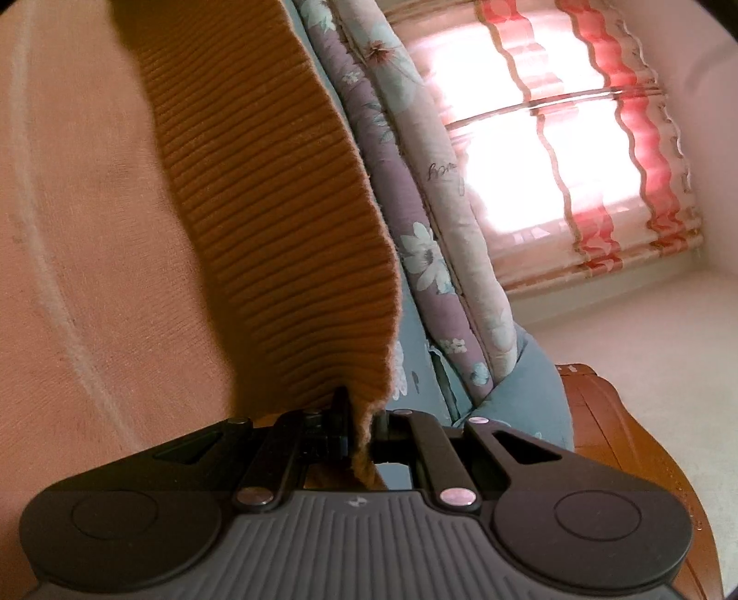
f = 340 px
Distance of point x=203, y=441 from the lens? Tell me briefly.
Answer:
About 7.8 centimeters from the camera.
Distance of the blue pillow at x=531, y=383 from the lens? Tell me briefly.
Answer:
About 79.2 centimeters from the camera.
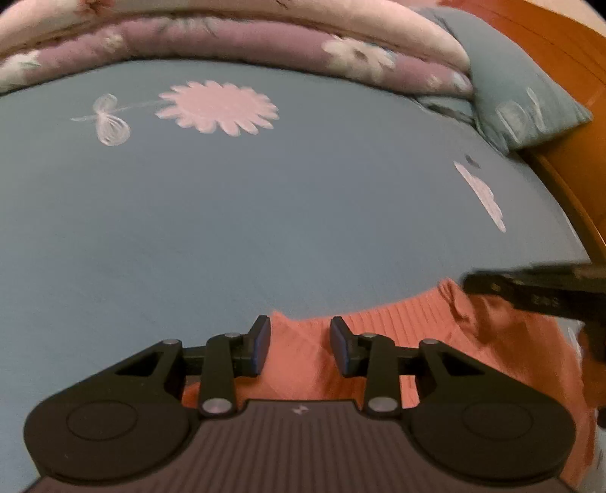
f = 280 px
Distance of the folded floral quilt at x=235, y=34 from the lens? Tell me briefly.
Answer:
About 35.9 centimeters from the camera.
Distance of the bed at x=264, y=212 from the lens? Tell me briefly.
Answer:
About 22.0 centimeters from the camera.
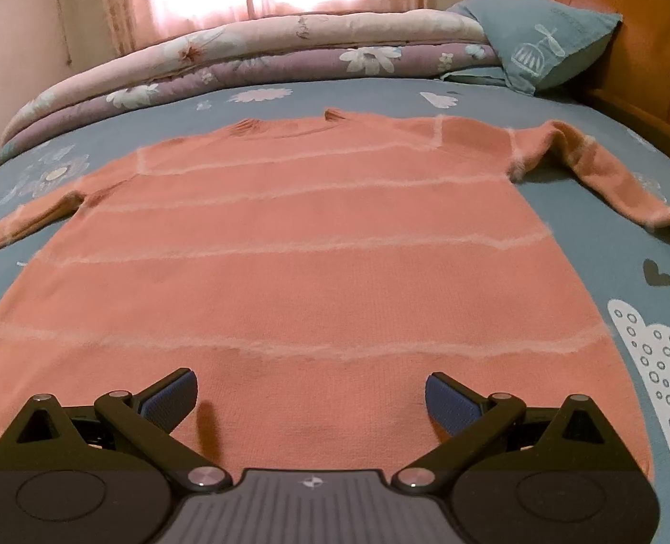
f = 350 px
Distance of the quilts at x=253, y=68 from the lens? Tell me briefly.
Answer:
About 85.8 centimeters from the camera.
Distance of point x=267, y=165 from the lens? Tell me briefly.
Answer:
About 37.2 centimeters from the camera.
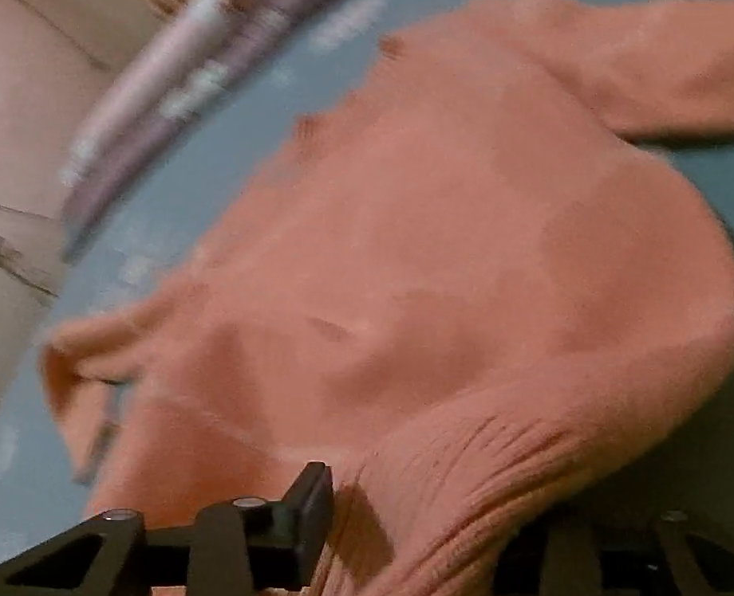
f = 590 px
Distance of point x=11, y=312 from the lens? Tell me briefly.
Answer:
About 182.5 centimeters from the camera.
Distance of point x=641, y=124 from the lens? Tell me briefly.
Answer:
About 25.5 centimeters from the camera.
